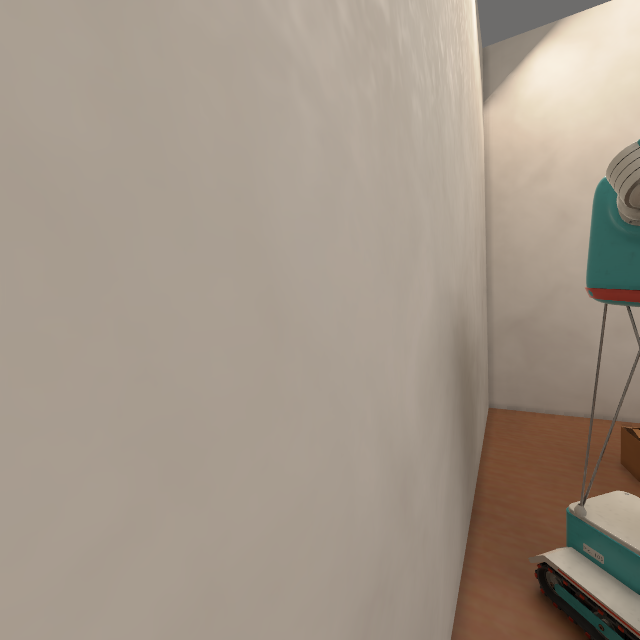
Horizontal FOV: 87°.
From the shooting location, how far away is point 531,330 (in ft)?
7.517

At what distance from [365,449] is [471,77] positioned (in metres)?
1.830

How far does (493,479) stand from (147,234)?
181.3 centimetres

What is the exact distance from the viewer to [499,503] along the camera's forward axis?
1367 mm

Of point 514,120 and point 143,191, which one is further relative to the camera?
point 514,120

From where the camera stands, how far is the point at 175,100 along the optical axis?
0.159m

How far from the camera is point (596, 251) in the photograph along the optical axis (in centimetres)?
75.3

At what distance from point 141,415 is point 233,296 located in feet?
0.254

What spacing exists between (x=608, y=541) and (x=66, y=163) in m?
1.269

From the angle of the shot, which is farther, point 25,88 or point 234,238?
point 234,238

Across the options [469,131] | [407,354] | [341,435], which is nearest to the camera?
[341,435]

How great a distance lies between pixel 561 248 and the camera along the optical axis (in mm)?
2171

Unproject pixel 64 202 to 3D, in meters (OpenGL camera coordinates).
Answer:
(-0.090, 0.042, -0.119)

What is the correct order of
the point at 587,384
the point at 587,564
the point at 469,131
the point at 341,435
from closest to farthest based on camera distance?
the point at 341,435 < the point at 587,564 < the point at 469,131 < the point at 587,384

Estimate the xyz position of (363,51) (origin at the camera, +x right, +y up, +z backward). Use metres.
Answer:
(0.048, 0.296, -0.371)

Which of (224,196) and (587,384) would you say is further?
(587,384)

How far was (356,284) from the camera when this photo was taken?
34.7 cm

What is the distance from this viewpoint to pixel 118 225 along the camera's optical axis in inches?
5.33

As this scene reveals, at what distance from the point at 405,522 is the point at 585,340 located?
2289mm

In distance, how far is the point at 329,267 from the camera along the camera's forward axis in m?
0.295

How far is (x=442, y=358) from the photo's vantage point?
788 mm

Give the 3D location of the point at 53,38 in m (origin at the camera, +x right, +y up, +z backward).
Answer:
(-0.092, 0.098, -0.117)

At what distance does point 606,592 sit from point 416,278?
0.928 m
